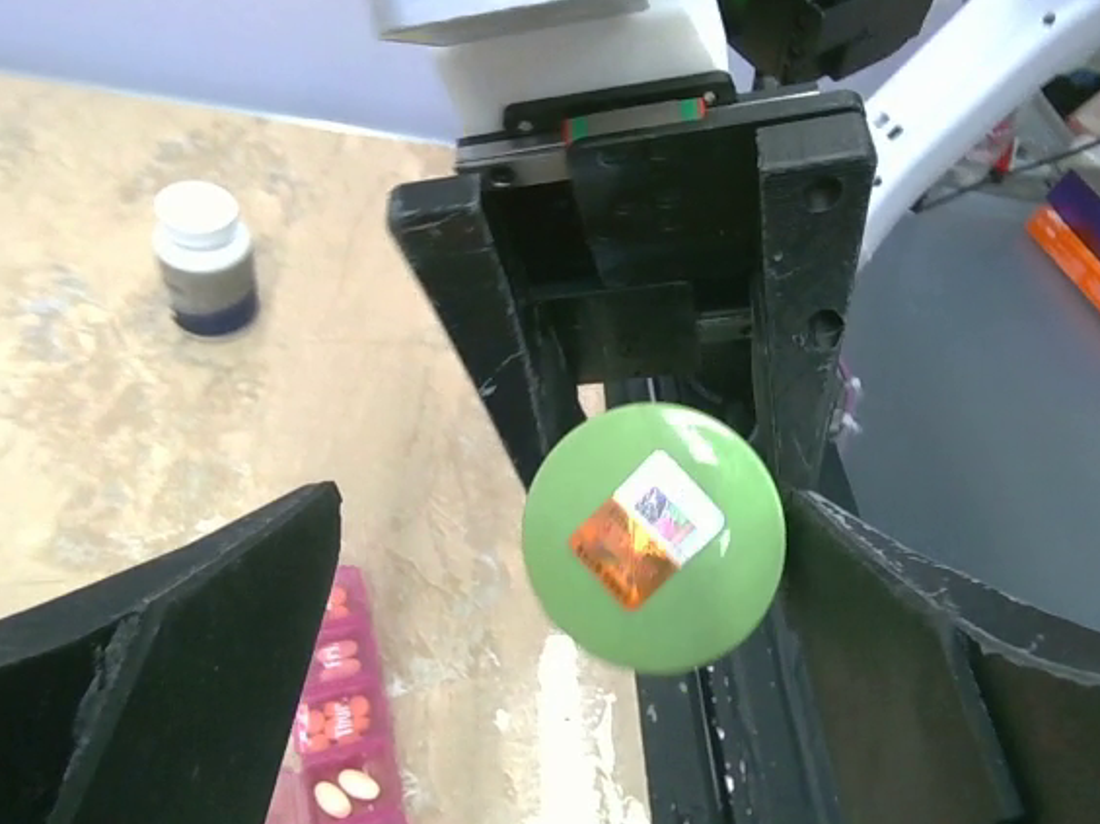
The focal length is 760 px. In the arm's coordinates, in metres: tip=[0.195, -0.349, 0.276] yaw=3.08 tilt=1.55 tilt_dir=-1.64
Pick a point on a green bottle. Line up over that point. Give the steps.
Green bottle: at (655, 532)
Going straight down, the gripper lands at: (558, 509)
Gap right in the image ≈ 0.017 m
Gap up in the image ≈ -0.007 m
Image right, in the arm's axes = (cos(yaw), sin(yaw)) = (cos(3.08), sin(3.08)) = (-0.998, 0.062)
Image up, in the arm's axes = (-sin(yaw), cos(yaw)) = (-0.062, -0.998)
Move = gap right * image right + gap up * image up = 0.017 * (-0.998, 0.062) + (-0.007) * (-0.062, -0.998) = (-0.017, 0.008) m
Target = tip + move = (0.195, -0.349) + (-0.017, 0.008) = (0.178, -0.341) m
Length of the move = sqrt((-0.017)^2 + 0.008^2) = 0.019 m
Lined up before moving (within 0.02 m)? 0.019 < 0.02, so yes
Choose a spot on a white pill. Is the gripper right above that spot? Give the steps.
White pill: at (357, 782)
Going straight down, the gripper lands at: (558, 509)
Gap right in the image ≈ -0.047 m
Gap up in the image ≈ 0.005 m, after correcting for the viewing angle (in raw pixels, the point is below the landing spot)
Image right, in the arm's axes = (cos(yaw), sin(yaw)) = (cos(3.08), sin(3.08)) = (-0.998, 0.062)
Image up, in the arm's axes = (-sin(yaw), cos(yaw)) = (-0.062, -0.998)
Move = gap right * image right + gap up * image up = -0.047 * (-0.998, 0.062) + 0.005 * (-0.062, -0.998) = (0.047, -0.008) m
Target = tip + move = (0.195, -0.349) + (0.047, -0.008) = (0.242, -0.357) m
Length of the move = sqrt(0.047^2 + (-0.008)^2) = 0.048 m
Lined up (within 0.02 m)? 0.048 >= 0.02, so no
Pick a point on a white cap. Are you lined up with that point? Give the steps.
White cap: at (195, 211)
Going straight down, the gripper lands at: (558, 509)
Gap right in the image ≈ -0.180 m
Gap up in the image ≈ 0.262 m
Image right, in the arm's axes = (cos(yaw), sin(yaw)) = (cos(3.08), sin(3.08)) = (-0.998, 0.062)
Image up, in the arm's axes = (-sin(yaw), cos(yaw)) = (-0.062, -0.998)
Move = gap right * image right + gap up * image up = -0.180 * (-0.998, 0.062) + 0.262 * (-0.062, -0.998) = (0.163, -0.273) m
Target = tip + move = (0.195, -0.349) + (0.163, -0.273) = (0.358, -0.622) m
Length of the move = sqrt(0.163^2 + (-0.273)^2) = 0.318 m
Lined up (within 0.02 m)? 0.318 >= 0.02, so no
